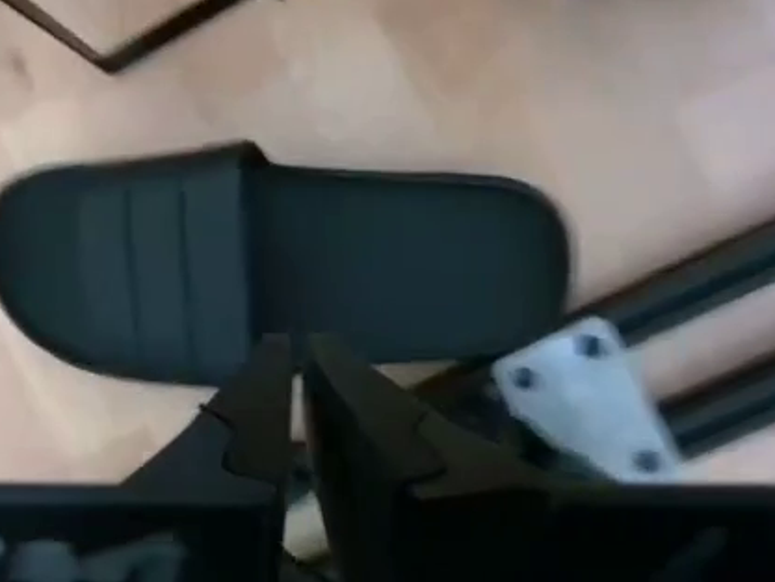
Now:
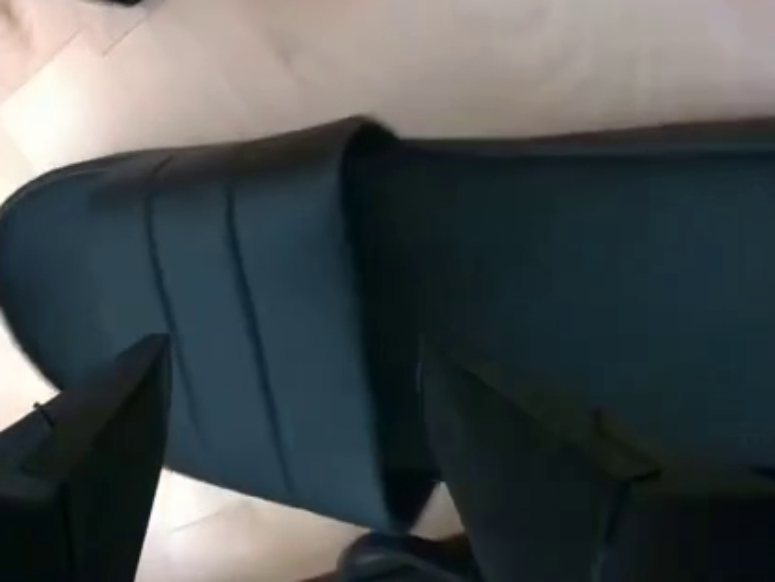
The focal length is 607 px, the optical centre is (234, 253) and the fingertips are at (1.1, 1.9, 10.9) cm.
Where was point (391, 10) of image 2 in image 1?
[268, 101]
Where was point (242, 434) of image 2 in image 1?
[167, 347]
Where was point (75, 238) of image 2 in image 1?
[61, 208]
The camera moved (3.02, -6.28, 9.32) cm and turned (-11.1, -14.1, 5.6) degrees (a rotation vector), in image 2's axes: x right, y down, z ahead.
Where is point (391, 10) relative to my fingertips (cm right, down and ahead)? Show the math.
Match in image 1: (268, 101)
Lens distortion: small
Corrected for the turn = (268, 101) rotated by (11.1, 14.1, -5.6) degrees = (408, -54)
Disparity in y = -54 − 10 = -64 px
Pixels from centre = -54 − 253 = -307 px
Depth = (focal length × move down − pixels from centre × move ahead) / disparity = (607 × (-6.28) − (-307) × 9.32) / (-64) = (-3811.96 − (-2861.24)) / (-64) = -950.72 / (-64) = 14.9 cm
Right of the camera = (x − centre x) × depth / focal length = (391 − 234) × 14.9 / 607 = 3.9 cm
Down from the camera = (y − centre y) × depth / focal length = (10 − 253) × 14.9 / 607 = -6.0 cm
From the fingertips = (right, down, depth) − fingertips = (3.9, -6.0, 14.9) − (1.1, 1.9, 10.9) = (2.8, -7.9, 4.0) cm
Would the fingertips close on that exact spot? no
